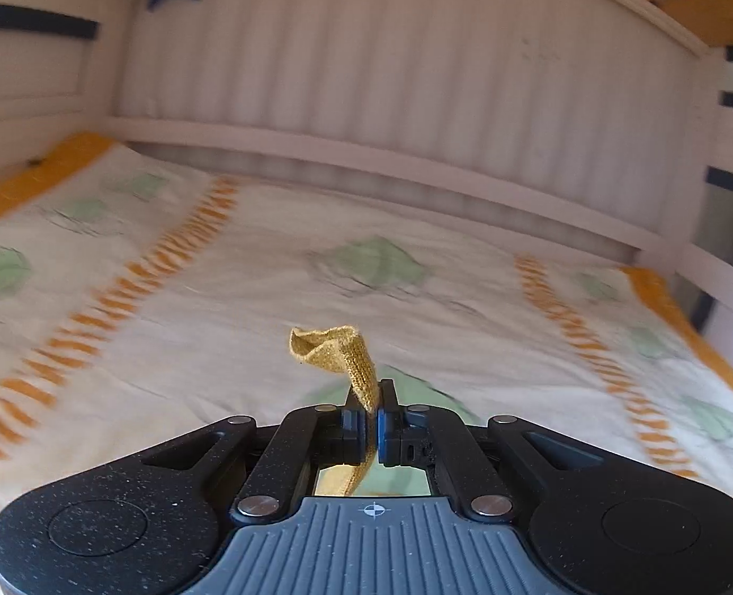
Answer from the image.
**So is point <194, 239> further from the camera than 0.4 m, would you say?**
yes

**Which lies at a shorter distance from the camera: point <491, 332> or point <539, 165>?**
point <491, 332>

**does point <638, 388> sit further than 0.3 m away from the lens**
yes

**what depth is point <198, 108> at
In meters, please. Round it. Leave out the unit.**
0.97

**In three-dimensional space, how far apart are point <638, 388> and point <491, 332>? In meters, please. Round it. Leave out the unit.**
0.31

